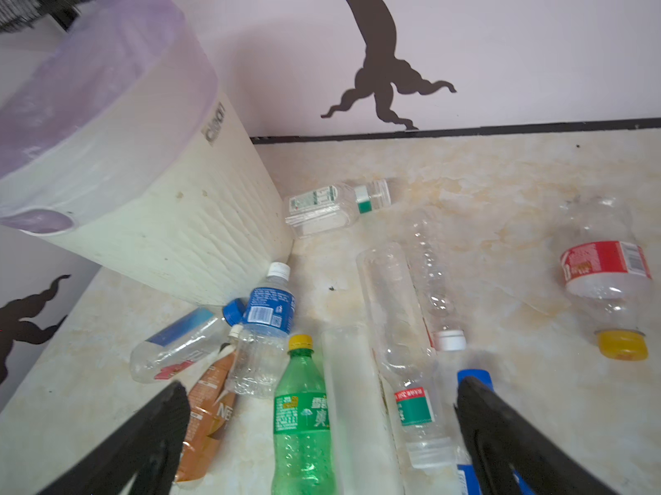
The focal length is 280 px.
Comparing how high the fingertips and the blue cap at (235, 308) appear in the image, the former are lower.
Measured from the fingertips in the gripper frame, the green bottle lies 1.8 centimeters left, 19.2 centimeters down and 10.5 centimeters forward.
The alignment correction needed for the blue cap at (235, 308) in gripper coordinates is 11.8 centimeters left and 17.6 centimeters down.
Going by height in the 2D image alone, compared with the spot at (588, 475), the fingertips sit higher.
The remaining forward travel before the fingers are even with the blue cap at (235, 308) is 24.7 centimeters.
